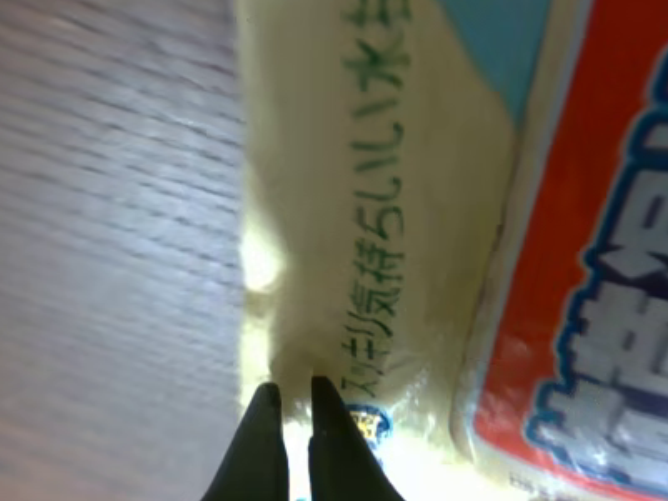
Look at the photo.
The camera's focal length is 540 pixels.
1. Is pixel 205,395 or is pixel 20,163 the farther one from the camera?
pixel 205,395
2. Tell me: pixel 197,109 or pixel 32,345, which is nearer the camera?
pixel 197,109
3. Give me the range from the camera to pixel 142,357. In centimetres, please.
12.2
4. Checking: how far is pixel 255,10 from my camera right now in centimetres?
8.0
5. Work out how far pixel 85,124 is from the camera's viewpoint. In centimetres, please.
9.2
